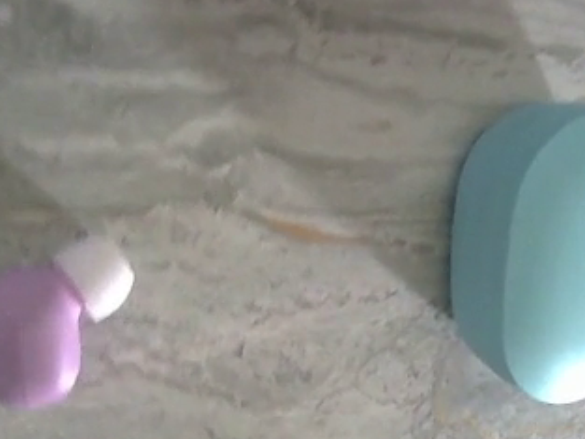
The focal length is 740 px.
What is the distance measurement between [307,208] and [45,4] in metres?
0.054

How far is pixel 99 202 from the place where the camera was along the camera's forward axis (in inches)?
4.88

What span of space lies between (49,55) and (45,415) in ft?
0.195

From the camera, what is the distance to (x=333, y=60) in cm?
13.1

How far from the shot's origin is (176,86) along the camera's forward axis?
4.86 inches

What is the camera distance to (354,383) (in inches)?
5.94

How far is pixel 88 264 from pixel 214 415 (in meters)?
0.039

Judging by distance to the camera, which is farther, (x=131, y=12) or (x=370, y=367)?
(x=370, y=367)

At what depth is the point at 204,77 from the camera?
0.409 ft

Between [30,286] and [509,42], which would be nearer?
[30,286]

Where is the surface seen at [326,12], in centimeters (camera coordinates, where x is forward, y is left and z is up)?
(12.9, -0.6, 3.6)

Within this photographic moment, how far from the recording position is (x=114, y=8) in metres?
0.117

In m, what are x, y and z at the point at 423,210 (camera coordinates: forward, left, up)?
(0.146, -0.026, 0.002)

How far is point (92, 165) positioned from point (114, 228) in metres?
0.011

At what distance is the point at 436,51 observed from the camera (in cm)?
13.8

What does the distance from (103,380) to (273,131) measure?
0.052m

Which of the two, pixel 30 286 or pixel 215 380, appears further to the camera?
pixel 215 380

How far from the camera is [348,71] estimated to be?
133mm

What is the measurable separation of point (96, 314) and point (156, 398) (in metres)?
0.021

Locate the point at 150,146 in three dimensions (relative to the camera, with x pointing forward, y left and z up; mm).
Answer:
(124, 23, 12)

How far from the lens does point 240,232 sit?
5.26 inches
